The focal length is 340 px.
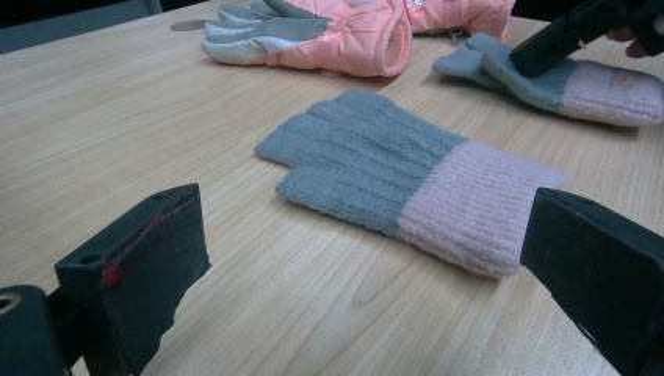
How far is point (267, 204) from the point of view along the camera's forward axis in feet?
0.593

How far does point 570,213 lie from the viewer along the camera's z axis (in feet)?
0.247

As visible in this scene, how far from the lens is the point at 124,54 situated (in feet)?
1.171

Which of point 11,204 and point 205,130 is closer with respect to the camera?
point 11,204

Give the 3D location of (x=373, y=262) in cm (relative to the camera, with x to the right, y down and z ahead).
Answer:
(1.8, 3.3, 15.2)

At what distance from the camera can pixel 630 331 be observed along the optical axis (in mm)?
62

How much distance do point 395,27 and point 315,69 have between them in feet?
0.254

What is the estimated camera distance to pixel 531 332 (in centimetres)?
12.6

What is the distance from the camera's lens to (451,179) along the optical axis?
0.539 ft

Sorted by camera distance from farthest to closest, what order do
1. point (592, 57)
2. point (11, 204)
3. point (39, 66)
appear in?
point (39, 66) > point (592, 57) > point (11, 204)

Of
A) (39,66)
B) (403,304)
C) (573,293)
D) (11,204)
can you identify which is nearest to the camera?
(573,293)

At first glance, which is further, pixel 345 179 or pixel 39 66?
pixel 39 66

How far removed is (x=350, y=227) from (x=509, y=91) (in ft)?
0.603

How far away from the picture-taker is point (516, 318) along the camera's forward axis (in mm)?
130

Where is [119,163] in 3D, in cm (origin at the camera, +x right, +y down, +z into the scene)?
(-13.3, -1.5, 21.1)

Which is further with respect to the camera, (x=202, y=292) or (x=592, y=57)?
(x=592, y=57)

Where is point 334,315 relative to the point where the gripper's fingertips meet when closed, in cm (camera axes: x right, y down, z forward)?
(-0.9, 4.2, 2.0)

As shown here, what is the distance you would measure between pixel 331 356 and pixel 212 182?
0.390 ft

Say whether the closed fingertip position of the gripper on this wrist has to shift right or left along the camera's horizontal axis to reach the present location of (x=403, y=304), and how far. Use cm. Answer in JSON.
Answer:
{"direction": "right", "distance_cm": 1.9}

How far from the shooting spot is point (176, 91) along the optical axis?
11.24 inches

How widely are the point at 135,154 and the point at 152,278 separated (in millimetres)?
176

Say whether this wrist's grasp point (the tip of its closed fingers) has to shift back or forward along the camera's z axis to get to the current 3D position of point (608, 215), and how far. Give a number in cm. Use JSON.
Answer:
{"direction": "back", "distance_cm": 4.1}

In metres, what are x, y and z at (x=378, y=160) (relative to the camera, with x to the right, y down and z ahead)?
(0.025, -0.015, 0.186)

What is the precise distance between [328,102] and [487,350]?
17.0cm

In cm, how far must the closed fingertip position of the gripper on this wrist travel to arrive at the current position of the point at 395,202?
5.0

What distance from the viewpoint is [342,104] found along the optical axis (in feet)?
0.764

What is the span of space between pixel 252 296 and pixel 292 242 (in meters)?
0.032
